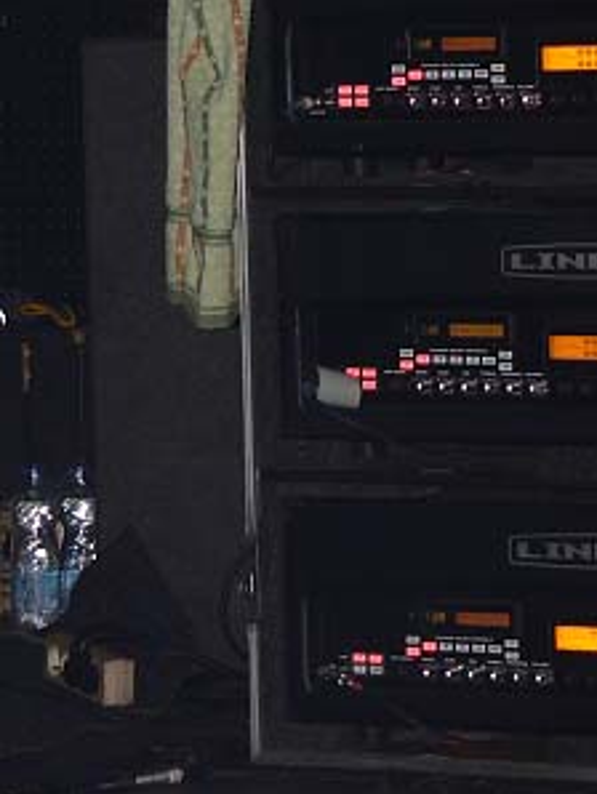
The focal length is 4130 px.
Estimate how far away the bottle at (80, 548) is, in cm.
555.0
